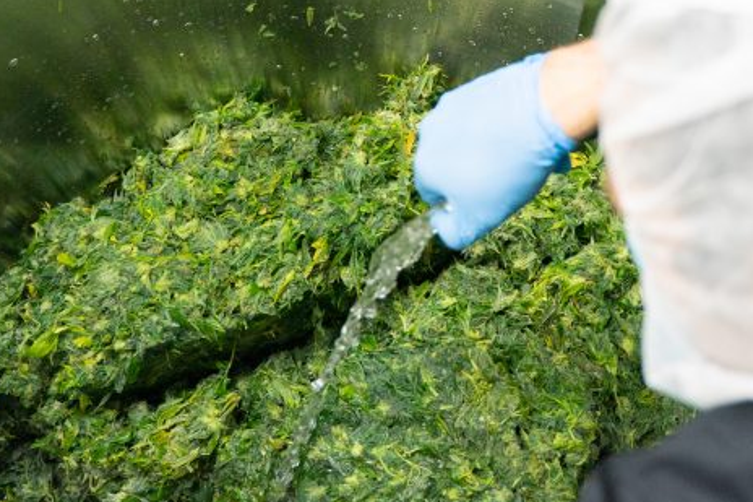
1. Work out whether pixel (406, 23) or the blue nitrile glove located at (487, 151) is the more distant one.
The farther one is pixel (406, 23).
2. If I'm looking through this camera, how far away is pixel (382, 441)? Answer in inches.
Depth: 33.7 inches.
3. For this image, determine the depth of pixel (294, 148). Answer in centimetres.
Close to 97.0 centimetres.
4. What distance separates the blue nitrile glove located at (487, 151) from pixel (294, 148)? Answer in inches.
Close to 10.8 inches.
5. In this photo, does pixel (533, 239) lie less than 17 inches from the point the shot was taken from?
Nope.
